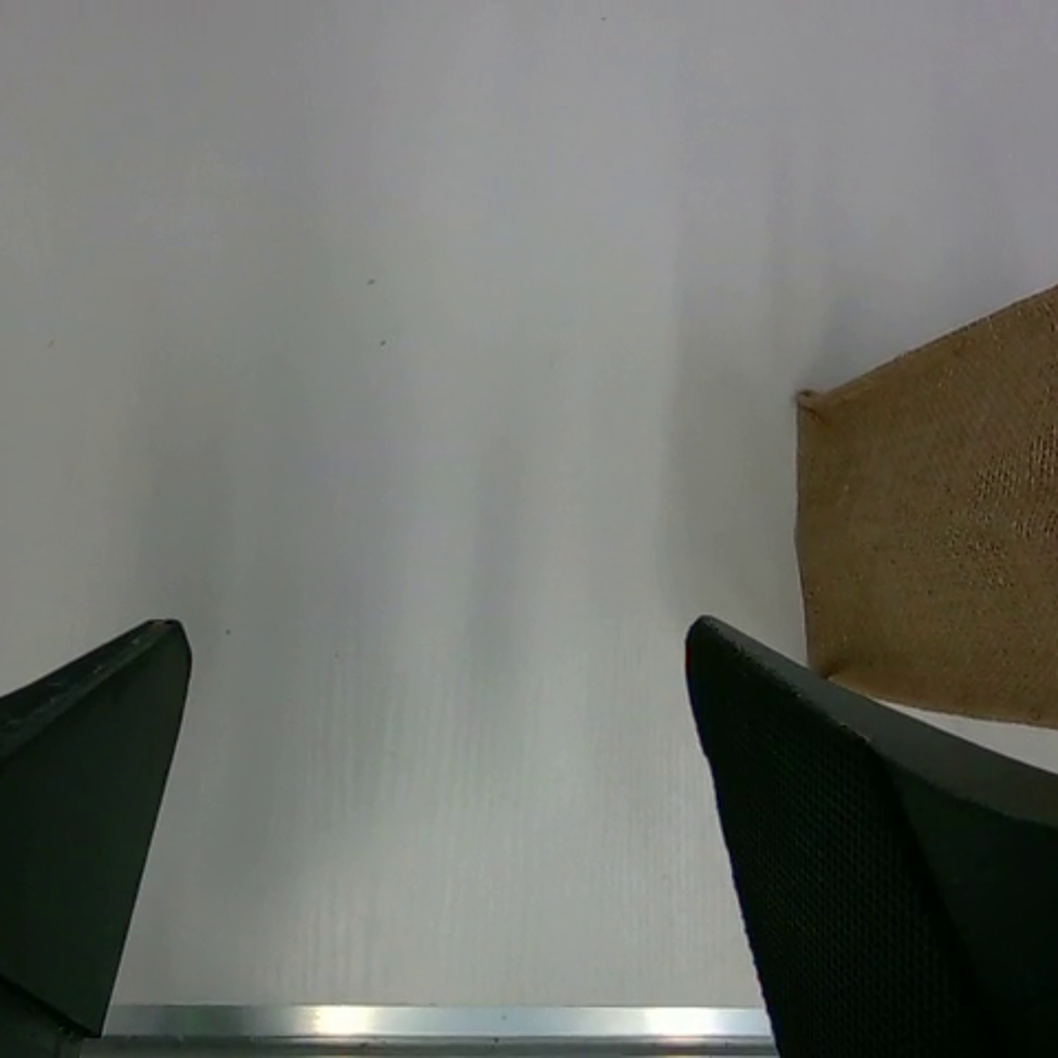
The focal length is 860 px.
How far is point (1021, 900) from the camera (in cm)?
6.1
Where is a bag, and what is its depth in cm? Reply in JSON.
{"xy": [957, 472], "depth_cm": 28.8}
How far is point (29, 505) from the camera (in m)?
0.350
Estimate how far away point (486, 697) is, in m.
0.360
